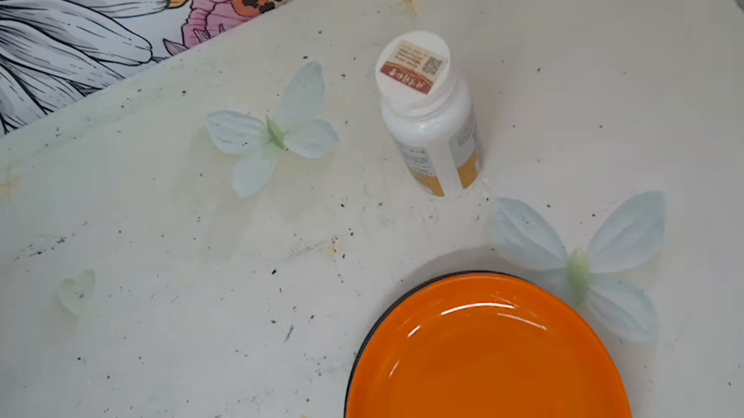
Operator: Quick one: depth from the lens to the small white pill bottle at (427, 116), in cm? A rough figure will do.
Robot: About 25 cm.
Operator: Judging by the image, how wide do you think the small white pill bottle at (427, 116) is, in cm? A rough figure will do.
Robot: Best guess: 5 cm.
